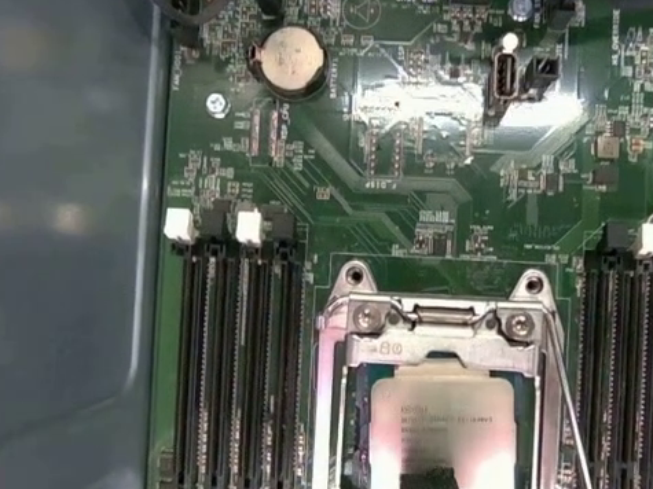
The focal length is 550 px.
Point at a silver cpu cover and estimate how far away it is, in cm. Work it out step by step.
Position in the image: (443, 410)
Edges: (316, 403), (560, 412)
Size in the image = sqrt((560 - 316)**2 + (412 - 403)**2) = 244 px
Physical size ~ 7.5 cm
Depth = focal length * physical size / size in the image = 550 * 7.5 / 244 = 16.9 cm
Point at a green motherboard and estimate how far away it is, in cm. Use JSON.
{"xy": [384, 179], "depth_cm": 17.2}
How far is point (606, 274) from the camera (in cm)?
16.5
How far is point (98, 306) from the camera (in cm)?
14.4
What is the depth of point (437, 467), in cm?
16.2
